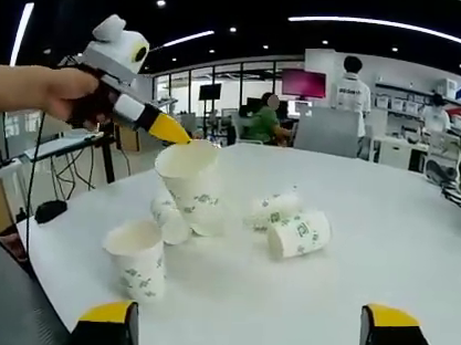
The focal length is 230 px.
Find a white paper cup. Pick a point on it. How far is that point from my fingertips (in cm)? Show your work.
Where the fingertips would meet: pixel (267, 289), depth ≈ 12.8 cm
White paper cup: pixel (186, 167), depth ≈ 23.8 cm
Forward = object depth − fingertip depth = 23.8 − 12.8 = 11.0 cm
Right of the fingertips ≈ -7.6 cm
Down from the fingertips ≈ -8.4 cm
Straight-line distance = √(forward² + right² + down²) = √(11.0² + (-7.6)² + (-8.4)²) = 15.8 cm
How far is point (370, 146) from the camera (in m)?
2.383
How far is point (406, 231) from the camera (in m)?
0.411
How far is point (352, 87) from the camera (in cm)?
206.5
